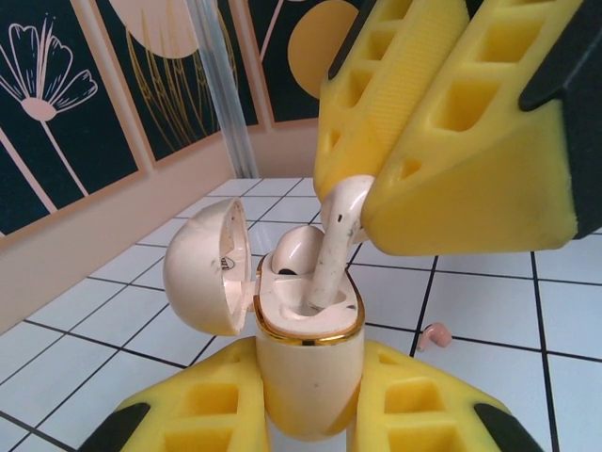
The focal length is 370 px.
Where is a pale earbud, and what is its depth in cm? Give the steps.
Position in the image: (343, 202)
Edge pixels: (320, 309), (352, 176)
Apparent size = √((352 − 320)² + (309 − 176)²) = 137 px
Physical size ≈ 3.0 cm
Distance = focal length × physical size ÷ apparent size = 370 × 3.0 ÷ 137 = 8.1 cm
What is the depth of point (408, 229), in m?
0.076
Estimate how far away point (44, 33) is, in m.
0.515
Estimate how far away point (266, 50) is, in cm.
76.0
